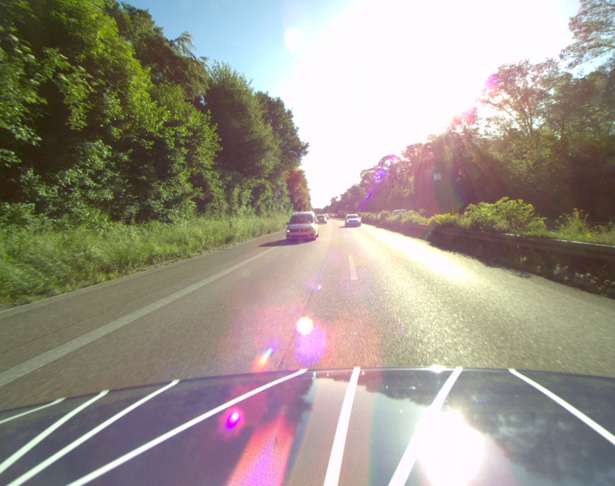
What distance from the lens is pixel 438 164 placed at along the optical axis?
192 ft

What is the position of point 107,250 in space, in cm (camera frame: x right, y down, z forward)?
(-597, 15, 1053)

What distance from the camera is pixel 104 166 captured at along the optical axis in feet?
48.8

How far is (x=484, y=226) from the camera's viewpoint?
9867 mm

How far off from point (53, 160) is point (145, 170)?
17.5 feet

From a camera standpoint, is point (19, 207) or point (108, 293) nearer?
point (108, 293)

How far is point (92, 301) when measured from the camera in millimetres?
7469

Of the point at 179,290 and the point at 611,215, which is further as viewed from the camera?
the point at 611,215

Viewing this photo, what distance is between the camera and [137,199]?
16654 millimetres

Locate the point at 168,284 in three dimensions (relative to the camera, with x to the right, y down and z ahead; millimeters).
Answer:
(-3463, 1035, 8699)

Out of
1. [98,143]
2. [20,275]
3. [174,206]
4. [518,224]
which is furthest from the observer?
[174,206]

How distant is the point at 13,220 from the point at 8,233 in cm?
55

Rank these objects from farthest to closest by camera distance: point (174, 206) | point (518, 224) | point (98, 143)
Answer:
1. point (174, 206)
2. point (98, 143)
3. point (518, 224)

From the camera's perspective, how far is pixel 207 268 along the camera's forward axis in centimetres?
1084

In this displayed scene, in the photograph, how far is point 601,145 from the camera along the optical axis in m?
20.3

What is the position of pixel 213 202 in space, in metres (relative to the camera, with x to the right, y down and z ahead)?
(-7.24, -3.36, 25.73)

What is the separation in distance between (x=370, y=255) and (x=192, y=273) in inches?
239

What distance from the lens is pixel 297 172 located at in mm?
75500

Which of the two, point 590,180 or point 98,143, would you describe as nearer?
point 98,143

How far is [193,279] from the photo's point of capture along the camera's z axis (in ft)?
30.0

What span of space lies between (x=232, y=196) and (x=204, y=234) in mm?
13139

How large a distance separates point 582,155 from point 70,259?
34.0 m

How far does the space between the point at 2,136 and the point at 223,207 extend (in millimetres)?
16749
